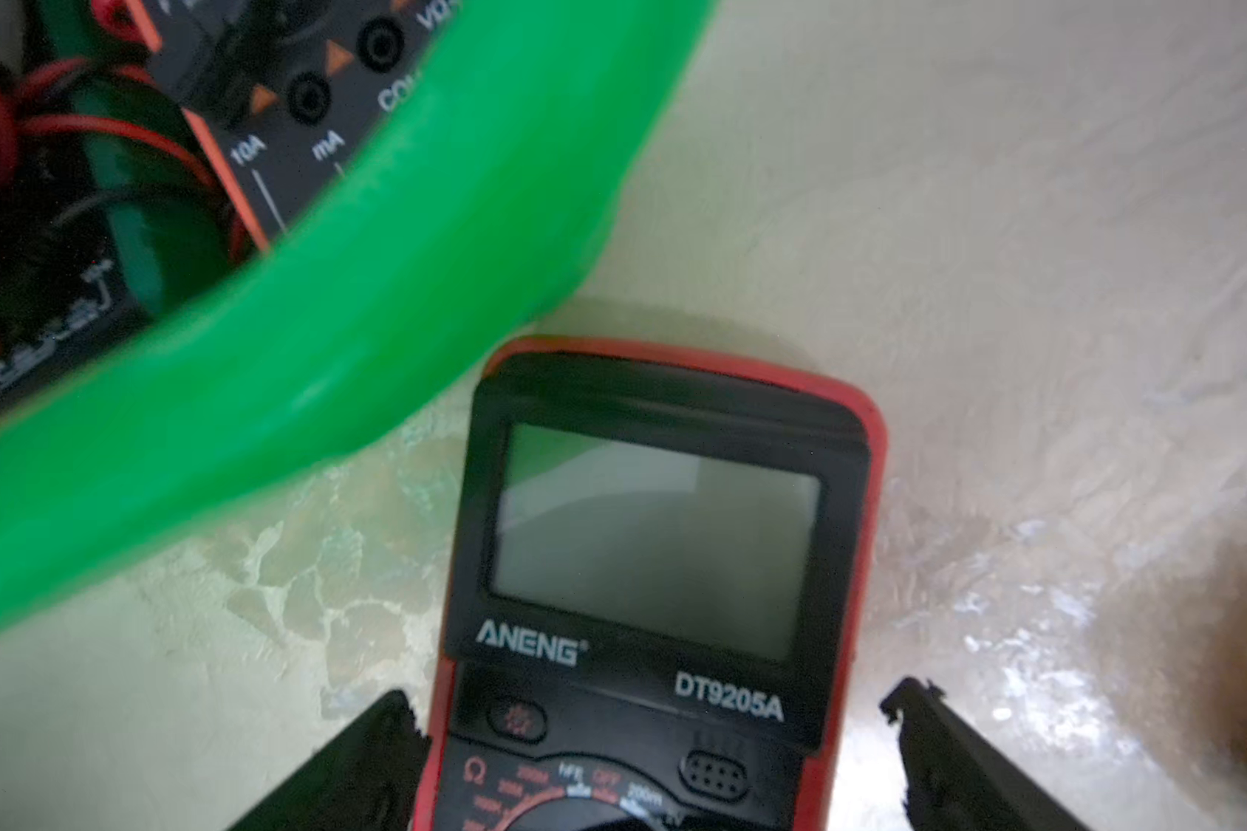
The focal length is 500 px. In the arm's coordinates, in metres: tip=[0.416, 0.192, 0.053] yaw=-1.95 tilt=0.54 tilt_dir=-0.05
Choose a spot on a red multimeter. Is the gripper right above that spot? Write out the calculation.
Red multimeter: at (661, 536)
Going straight down, the gripper lands at: (660, 718)
Offset right in the picture ≈ 0.001 m
Offset up in the picture ≈ 0.033 m
Picture right, in the arm's axes = (cos(yaw), sin(yaw)) = (cos(-1.95), sin(-1.95)) = (-0.370, -0.929)
Picture up, in the arm's axes = (-sin(yaw), cos(yaw)) = (0.929, -0.370)
Move = offset right × picture right + offset up × picture up = 0.001 × (-0.370, -0.929) + 0.033 × (0.929, -0.370) = (0.030, -0.013) m
New position = tip + move = (0.416, 0.192) + (0.030, -0.013) = (0.446, 0.179) m
Length of the move = √(0.030² + (-0.013)²) = 0.033 m
Lined up (within 0.02 m)? 0.033 ≥ 0.02, so no
